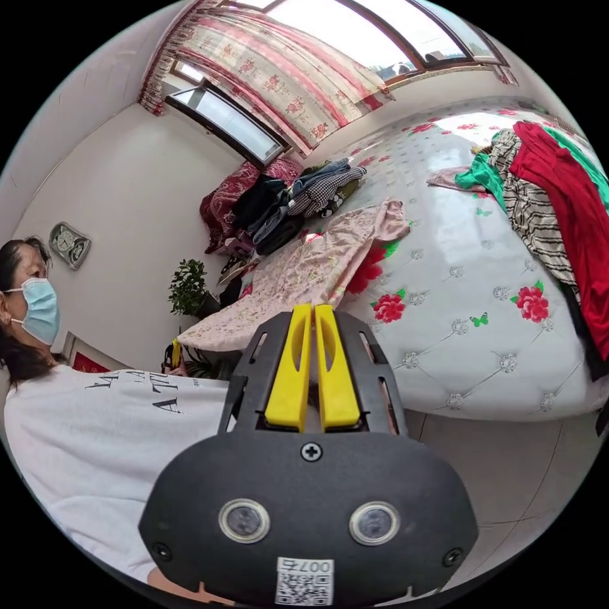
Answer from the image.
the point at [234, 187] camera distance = 150.4 centimetres
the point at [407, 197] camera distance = 57.6 centimetres
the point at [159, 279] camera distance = 140.3 centimetres
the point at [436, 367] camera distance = 28.1 centimetres
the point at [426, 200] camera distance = 50.0 centimetres
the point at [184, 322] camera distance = 151.7 centimetres
